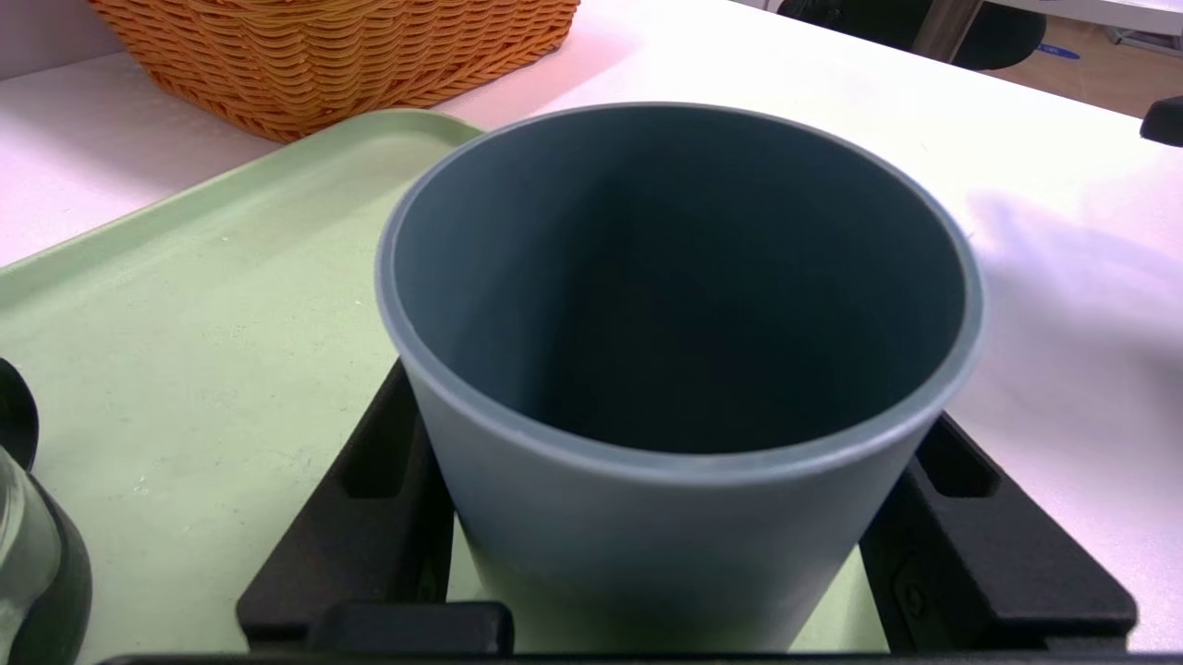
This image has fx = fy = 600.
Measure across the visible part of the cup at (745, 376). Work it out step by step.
Actual size ≈ 5.5 cm
Edge pixels: (410, 379), (966, 375)
Size in pixels = √((966 - 410)² + (379 - 375)²) = 556 px
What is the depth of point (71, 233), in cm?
22.0
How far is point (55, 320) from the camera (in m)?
0.18
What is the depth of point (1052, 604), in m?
0.07
